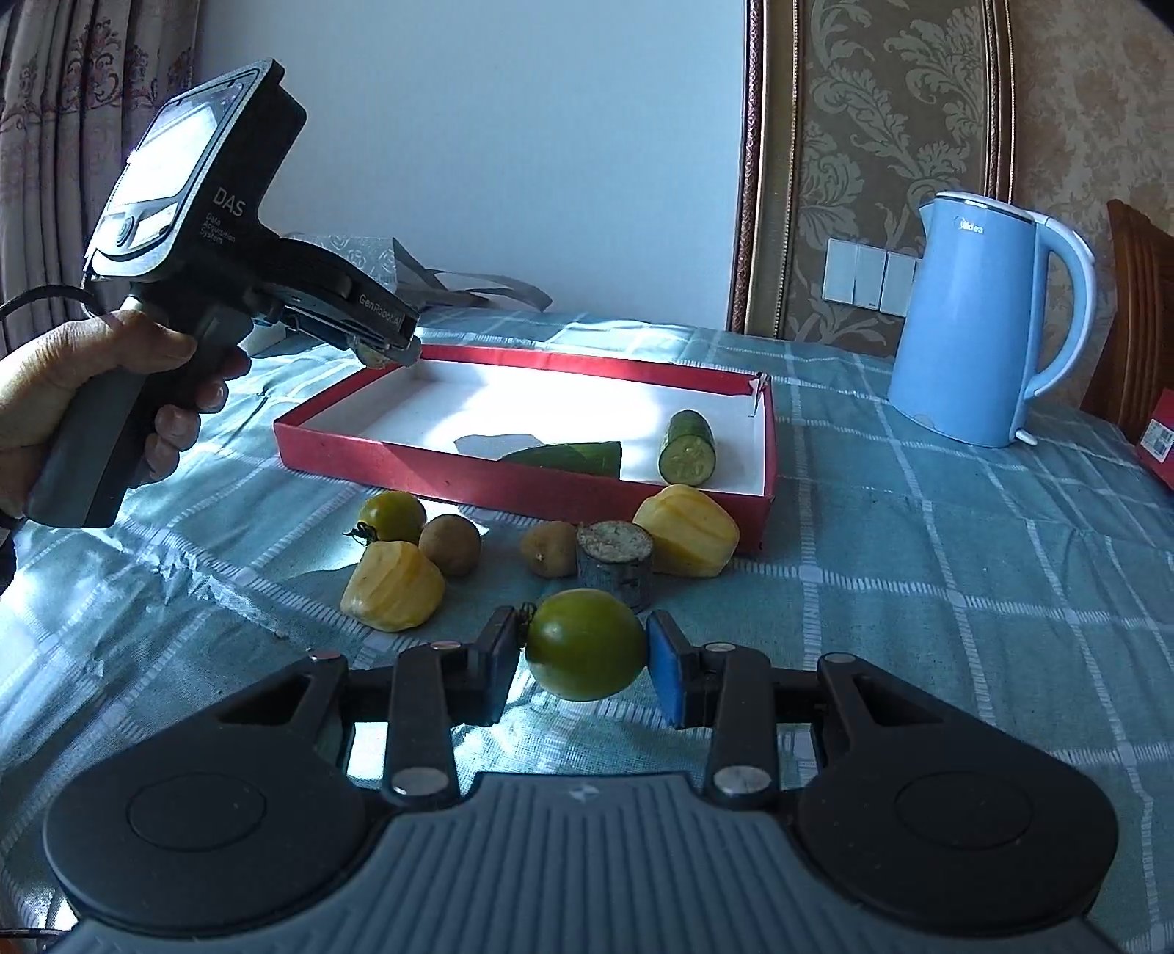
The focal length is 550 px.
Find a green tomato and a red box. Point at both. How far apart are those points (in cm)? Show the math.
Green tomato: pixel (585, 641), depth ≈ 12.4 cm
Red box: pixel (442, 475), depth ≈ 30.2 cm
Difference in the image plane ≈ 9.0 cm
Depth difference = 30.2 - 12.4 = 17.8 cm
Distance = √(difference in the image plane² + depth difference²) = √(9.0² + 17.8²) = 19.9 cm
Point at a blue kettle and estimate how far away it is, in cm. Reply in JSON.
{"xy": [968, 379], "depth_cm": 40.7}
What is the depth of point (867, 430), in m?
0.431
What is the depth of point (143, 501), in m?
0.298
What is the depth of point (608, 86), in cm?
68.5
